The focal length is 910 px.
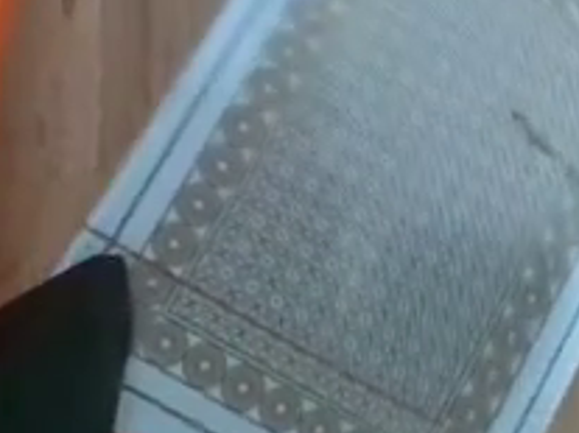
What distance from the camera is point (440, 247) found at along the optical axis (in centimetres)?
11.3

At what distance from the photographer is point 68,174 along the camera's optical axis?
4.79 inches

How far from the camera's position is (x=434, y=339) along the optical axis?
0.113 meters

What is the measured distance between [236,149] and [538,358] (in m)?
0.046

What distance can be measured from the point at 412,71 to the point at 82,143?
45mm

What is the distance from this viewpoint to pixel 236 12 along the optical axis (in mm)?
107

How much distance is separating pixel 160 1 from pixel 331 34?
0.027 metres

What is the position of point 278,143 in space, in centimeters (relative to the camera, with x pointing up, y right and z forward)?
(0.9, -0.1, 10.9)

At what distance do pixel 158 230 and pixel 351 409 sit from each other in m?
0.031

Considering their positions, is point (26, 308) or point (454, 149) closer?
point (26, 308)

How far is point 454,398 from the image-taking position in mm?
113

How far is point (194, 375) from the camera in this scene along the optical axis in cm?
10.7

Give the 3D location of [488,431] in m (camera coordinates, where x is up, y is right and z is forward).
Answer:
(-0.026, 0.024, 0.114)

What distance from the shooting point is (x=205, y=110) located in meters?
0.107

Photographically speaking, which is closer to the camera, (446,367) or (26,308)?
(26,308)

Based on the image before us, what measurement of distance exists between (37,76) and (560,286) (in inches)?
2.89

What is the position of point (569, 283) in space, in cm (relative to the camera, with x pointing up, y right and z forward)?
(-0.8, 3.6, 11.6)

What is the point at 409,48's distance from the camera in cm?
11.1

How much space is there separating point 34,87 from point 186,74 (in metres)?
0.026

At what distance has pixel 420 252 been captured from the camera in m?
0.112

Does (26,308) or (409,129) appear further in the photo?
(409,129)
